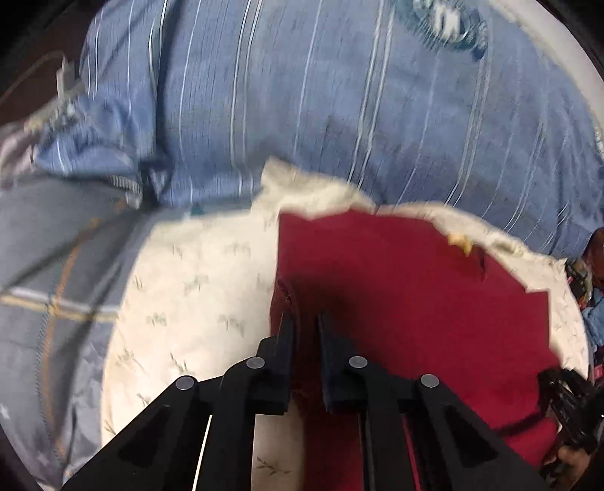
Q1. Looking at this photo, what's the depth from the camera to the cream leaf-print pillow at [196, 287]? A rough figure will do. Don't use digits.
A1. One hundred seventy-six millimetres.

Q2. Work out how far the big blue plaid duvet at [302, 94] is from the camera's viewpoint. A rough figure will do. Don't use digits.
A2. Two hundred one millimetres.

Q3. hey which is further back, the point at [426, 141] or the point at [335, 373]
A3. The point at [426, 141].

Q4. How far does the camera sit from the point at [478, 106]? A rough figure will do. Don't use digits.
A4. One hundred eighty-nine millimetres.

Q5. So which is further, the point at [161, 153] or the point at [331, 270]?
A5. The point at [161, 153].

